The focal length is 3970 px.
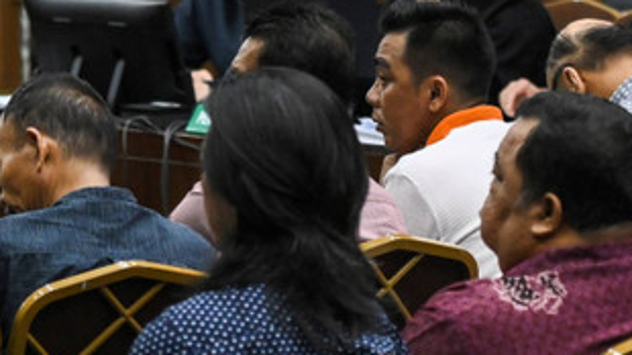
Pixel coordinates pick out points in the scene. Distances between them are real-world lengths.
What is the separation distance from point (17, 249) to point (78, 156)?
1.55ft

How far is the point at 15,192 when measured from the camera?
620 cm

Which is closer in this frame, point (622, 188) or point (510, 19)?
point (622, 188)

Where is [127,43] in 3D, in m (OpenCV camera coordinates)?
(-0.49, -0.35, 10.28)

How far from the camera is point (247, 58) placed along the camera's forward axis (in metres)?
7.12

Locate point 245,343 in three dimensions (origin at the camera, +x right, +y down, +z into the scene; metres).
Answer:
(-0.07, 0.16, 3.89)

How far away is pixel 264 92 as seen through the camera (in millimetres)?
3995

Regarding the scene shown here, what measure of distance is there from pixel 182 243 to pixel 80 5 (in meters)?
4.69

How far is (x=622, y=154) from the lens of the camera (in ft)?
15.2

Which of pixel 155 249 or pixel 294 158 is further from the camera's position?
pixel 155 249

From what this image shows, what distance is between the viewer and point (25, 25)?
15.6 m

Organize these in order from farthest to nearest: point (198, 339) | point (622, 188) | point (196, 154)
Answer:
point (196, 154) → point (622, 188) → point (198, 339)

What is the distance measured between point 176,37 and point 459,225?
3.91m

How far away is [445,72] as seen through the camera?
24.2ft

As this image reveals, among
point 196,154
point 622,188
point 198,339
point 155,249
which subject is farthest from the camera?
point 196,154

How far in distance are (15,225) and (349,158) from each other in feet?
5.58

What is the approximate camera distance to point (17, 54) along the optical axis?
1561 cm

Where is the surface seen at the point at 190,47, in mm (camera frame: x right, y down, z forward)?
(-378, -390, 11949)

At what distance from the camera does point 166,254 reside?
5698mm

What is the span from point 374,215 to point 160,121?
4.02m

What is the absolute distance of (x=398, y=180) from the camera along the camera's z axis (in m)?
6.50

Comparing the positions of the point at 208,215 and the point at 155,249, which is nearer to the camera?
the point at 208,215

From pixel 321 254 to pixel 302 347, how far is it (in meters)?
0.10
